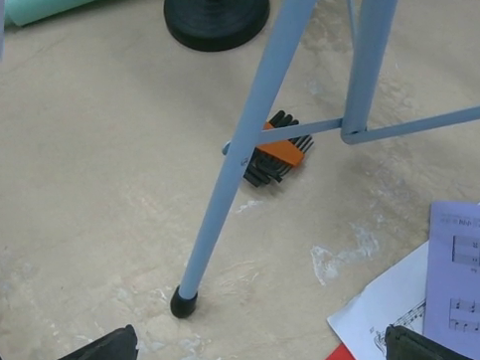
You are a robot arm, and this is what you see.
To line up with the round-base mic holder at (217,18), the gripper must shift left.
Looking down the gripper's axis, the fingertips are behind the round-base mic holder by 376mm.
